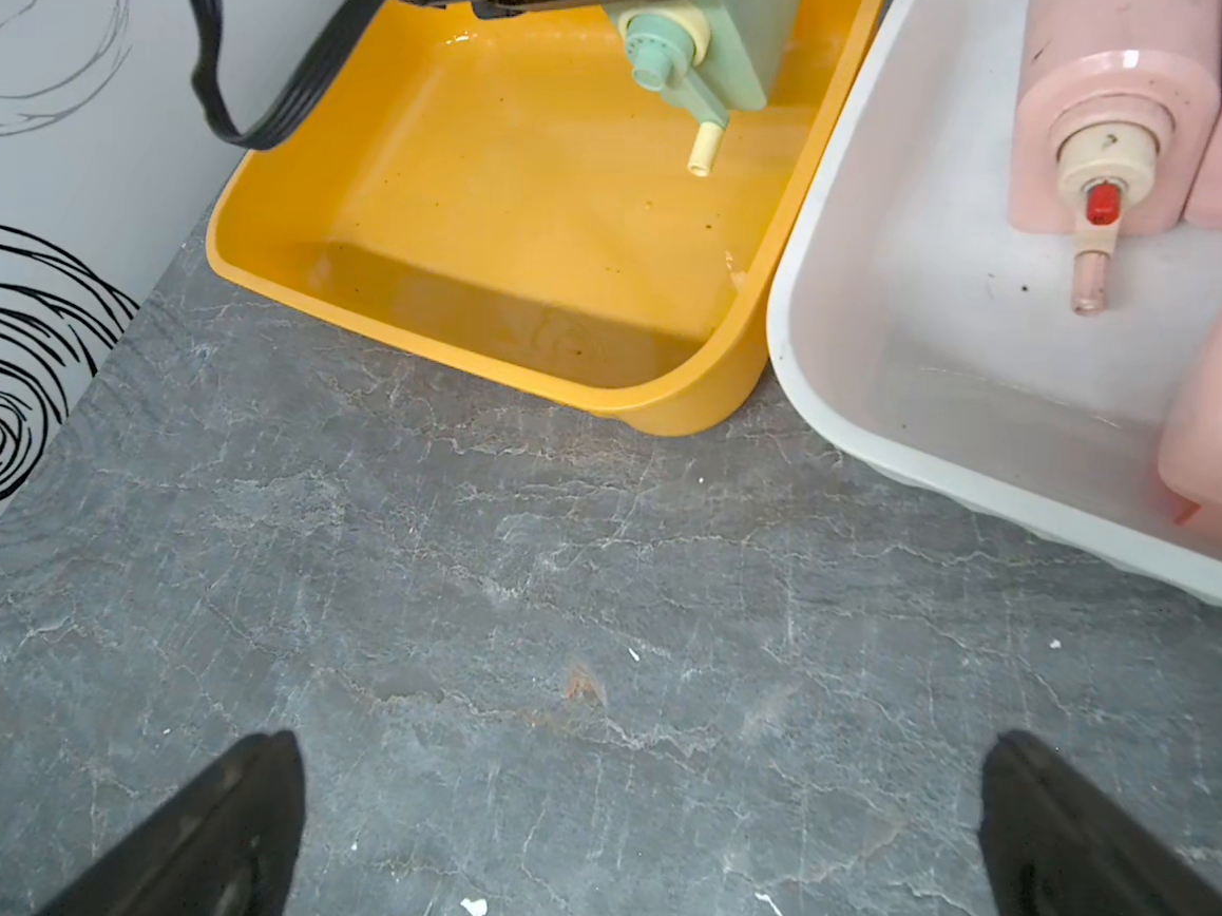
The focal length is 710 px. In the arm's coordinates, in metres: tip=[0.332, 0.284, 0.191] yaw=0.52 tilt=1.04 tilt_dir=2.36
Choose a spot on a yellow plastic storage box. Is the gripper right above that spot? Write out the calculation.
Yellow plastic storage box: pixel (846, 62)
Going straight down, the gripper lands at: (859, 789)
Offset right in the picture ~ 0.040 m
Offset up in the picture ~ 0.226 m
Picture right, in the arm's axes = (cos(yaw), sin(yaw)) = (cos(0.52), sin(0.52)) = (0.868, 0.497)
Picture up, in the arm's axes = (-sin(yaw), cos(yaw)) = (-0.497, 0.868)
Move = offset right * picture right + offset up * picture up = 0.040 * (0.868, 0.497) + 0.226 * (-0.497, 0.868) = (-0.078, 0.216) m
Target = tip + move = (0.332, 0.284) + (-0.078, 0.216) = (0.254, 0.500) m
Distance to move = sqrt((-0.078)**2 + 0.216**2) = 0.230 m
Lined up (within 0.02 m)? 0.230 >= 0.02, so no
